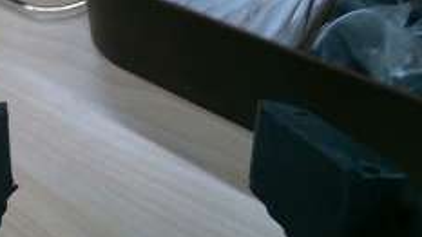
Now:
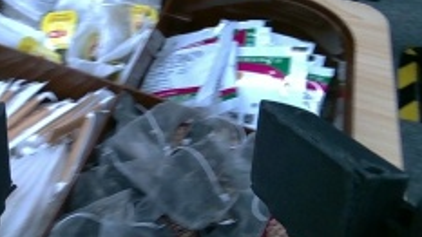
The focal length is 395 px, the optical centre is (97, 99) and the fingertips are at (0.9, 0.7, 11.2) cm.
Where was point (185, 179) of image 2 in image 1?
out of view
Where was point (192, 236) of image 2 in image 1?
out of view
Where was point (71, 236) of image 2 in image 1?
[356, 28]
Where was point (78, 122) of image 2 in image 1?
out of view
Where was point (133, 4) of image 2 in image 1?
out of view
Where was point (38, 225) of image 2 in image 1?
[298, 29]
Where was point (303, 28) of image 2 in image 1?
out of view
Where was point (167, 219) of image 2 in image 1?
out of view
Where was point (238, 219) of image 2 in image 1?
out of view
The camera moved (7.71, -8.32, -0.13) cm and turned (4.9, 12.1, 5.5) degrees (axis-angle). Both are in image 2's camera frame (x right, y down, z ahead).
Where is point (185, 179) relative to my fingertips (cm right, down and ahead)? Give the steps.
Same point in image 1: out of view, so can't triangulate
Depth by eye ≈ 19.6 cm
Right of the camera = (x - centre x) · depth / focal length = (185 - 97) · 19.6 / 395 = 4.4 cm
Down from the camera = (y - centre y) · depth / focal length = (179 - 99) · 19.6 / 395 = 4.0 cm
From the fingertips = (right, down, depth) - fingertips = (4.4, 4.0, 19.6) - (0.9, 0.7, 11.2) = (3.5, 3.3, 8.4) cm
Is that point where the fingertips would close? no
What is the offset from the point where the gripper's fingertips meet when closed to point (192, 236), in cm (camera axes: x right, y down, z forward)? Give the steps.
Same point in image 1: out of view, so can't triangulate
Depth by eye ≈ 18.8 cm
Right of the camera = (x - centre x) · depth / focal length = (192 - 97) · 18.8 / 395 = 4.5 cm
Down from the camera = (y - centre y) · depth / focal length = (236 - 99) · 18.8 / 395 = 6.5 cm
From the fingertips = (right, down, depth) - fingertips = (4.5, 6.5, 18.8) - (0.9, 0.7, 11.2) = (3.6, 5.8, 7.6) cm
Is that point where the fingertips would close? no
